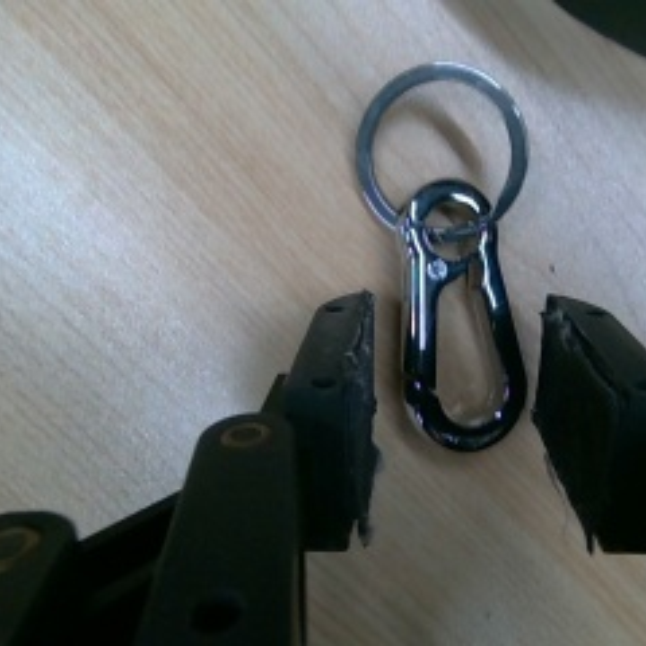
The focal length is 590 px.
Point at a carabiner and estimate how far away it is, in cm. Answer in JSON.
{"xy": [429, 270], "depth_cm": 9.2}
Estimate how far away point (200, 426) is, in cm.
10.8
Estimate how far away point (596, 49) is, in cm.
11.0
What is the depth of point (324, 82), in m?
0.10
